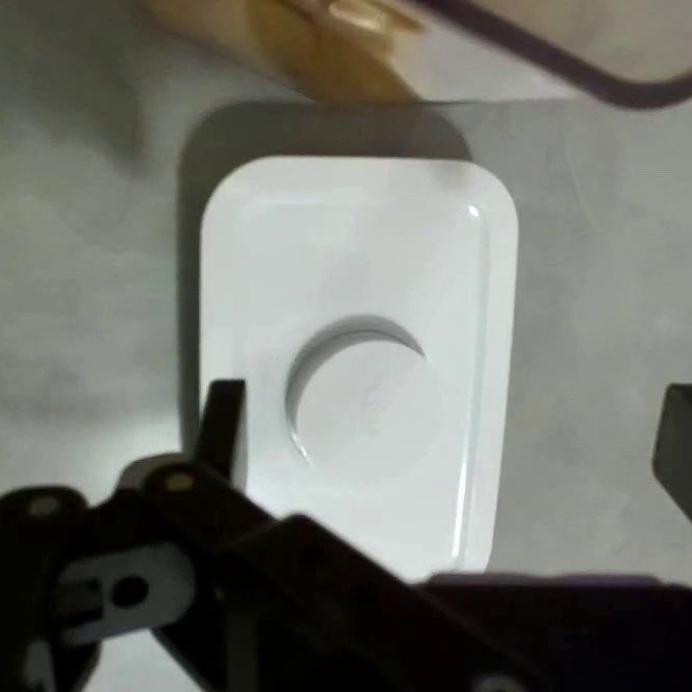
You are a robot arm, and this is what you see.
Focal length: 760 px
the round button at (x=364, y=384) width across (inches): 2.0
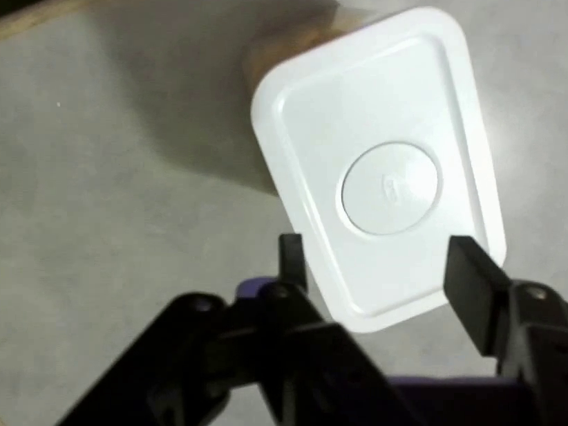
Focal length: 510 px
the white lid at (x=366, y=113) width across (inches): 4.1
